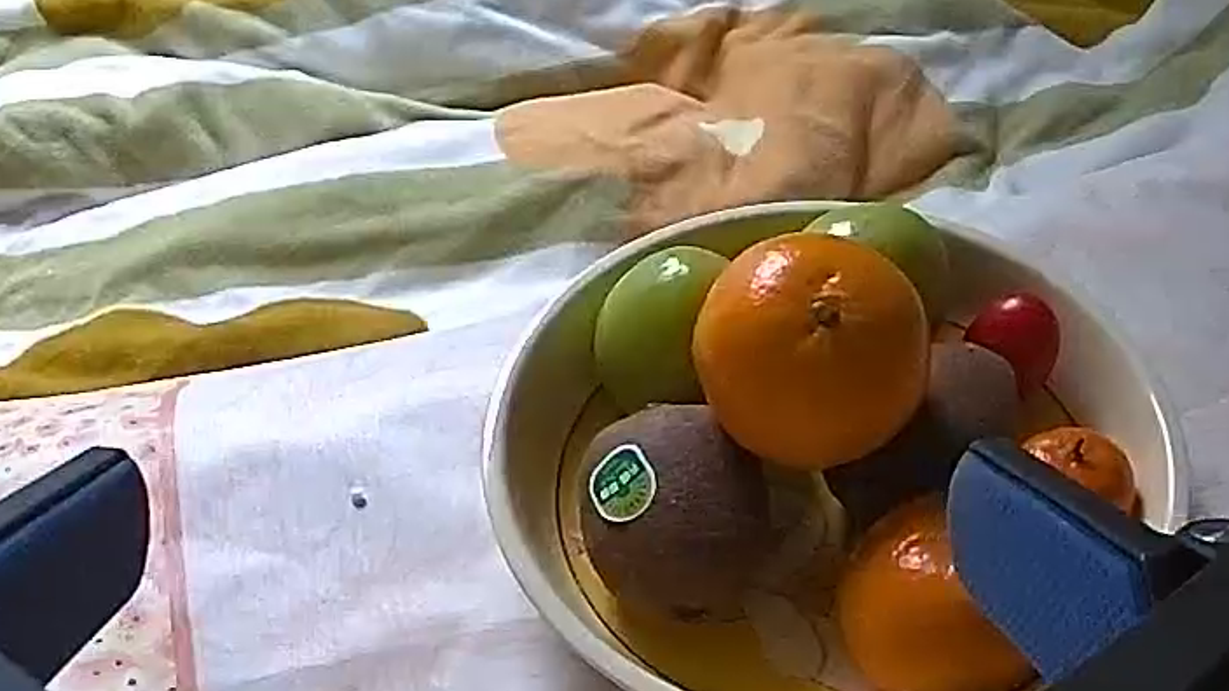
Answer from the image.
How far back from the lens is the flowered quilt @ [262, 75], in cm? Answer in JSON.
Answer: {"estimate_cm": 87.1}
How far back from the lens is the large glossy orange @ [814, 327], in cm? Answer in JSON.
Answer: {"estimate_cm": 31.4}
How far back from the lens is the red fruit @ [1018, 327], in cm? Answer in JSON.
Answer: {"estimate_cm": 37.5}
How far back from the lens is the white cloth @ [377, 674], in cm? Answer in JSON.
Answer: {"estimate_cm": 33.6}
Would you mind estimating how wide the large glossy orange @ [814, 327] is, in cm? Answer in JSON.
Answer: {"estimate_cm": 6.1}
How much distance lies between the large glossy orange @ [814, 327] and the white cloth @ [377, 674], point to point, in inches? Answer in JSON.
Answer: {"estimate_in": 6.0}
